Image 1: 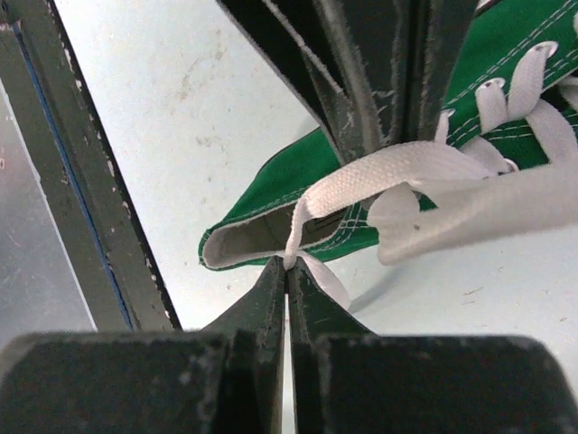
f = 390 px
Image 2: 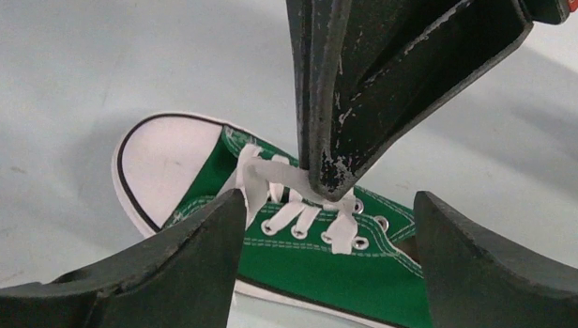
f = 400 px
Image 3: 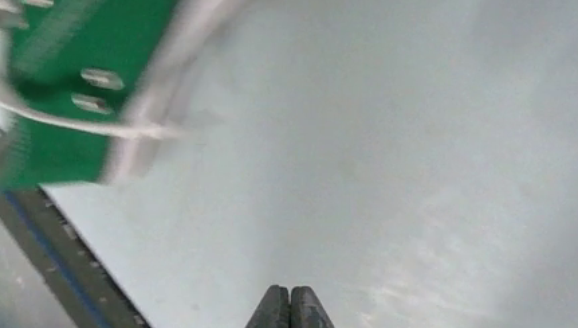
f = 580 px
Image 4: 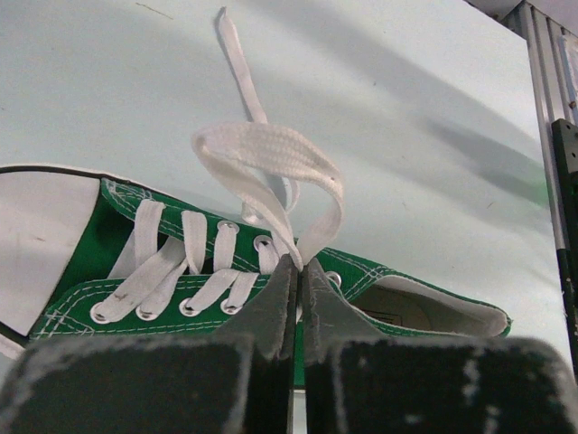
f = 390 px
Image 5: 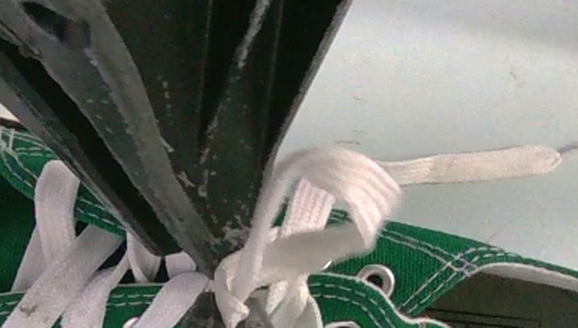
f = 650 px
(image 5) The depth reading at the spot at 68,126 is 10.9 cm.
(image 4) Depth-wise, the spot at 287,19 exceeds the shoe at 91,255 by 16.5 cm.
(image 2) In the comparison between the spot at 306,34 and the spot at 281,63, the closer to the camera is the spot at 306,34.
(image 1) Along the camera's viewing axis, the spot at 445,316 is 20.4 cm out.
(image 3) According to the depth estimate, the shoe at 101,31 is 18.3 cm from the camera.
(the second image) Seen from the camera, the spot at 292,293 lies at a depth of 23.5 cm.
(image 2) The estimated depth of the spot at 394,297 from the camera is 22.6 cm.
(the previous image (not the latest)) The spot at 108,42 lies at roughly 25.5 cm from the camera.
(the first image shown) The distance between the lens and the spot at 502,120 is 12.0 cm.
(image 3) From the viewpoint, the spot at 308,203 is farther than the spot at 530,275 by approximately 5.8 cm.
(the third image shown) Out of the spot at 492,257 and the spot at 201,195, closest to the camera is the spot at 492,257.
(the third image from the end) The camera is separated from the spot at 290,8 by 19.2 cm.
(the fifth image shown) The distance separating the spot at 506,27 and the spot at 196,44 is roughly 19.9 cm.
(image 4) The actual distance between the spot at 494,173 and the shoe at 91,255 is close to 33.8 cm.
